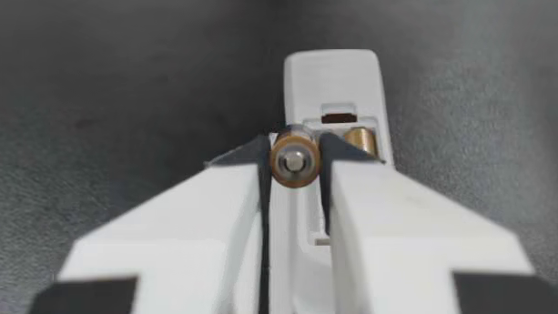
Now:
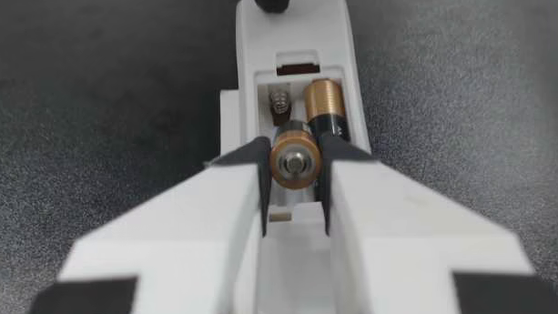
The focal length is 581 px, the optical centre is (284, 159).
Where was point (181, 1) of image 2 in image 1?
[235, 54]
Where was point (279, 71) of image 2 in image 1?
[324, 119]
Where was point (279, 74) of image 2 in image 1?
[323, 122]
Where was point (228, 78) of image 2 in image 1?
[276, 122]
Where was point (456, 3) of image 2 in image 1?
[472, 62]
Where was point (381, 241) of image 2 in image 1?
on the gripper
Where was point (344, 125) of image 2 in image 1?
hidden
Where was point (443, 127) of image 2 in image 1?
[459, 170]
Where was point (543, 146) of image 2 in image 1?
[545, 188]
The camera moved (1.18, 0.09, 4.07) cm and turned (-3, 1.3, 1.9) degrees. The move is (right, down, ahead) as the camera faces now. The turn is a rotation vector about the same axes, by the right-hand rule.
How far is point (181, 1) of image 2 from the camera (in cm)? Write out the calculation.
Match in image 1: (235, 54)
Lens distortion: small
With the camera's turn undone = (235, 54) rotated by (3, -1.3, -1.9) degrees = (217, 24)
Parallax in x = 217 − 181 = 36 px
Pixels from centre = 217 − 284 = -67 px
Depth = (focal length × move right − pixels from centre × move ahead) / parallax = (581 × 1.18 − (-67) × 4.07) / 36 = (685.58 − (-272.69)) / 36 = 958.27 / 36 = 26.6 cm
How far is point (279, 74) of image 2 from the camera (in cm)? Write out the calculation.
Match in image 1: (323, 122)
Lens distortion: small
With the camera's turn undone = (323, 122) rotated by (3, -1.3, -1.9) degrees = (308, 90)
Parallax in x = 308 − 279 = 29 px
Pixels from centre = 308 − 284 = 24 px
Depth = (focal length × move right − pixels from centre × move ahead) / parallax = (581 × 1.18 − 24 × 4.07) / 29 = (685.58 − 97.68) / 29 = 587.9 / 29 = 20.3 cm
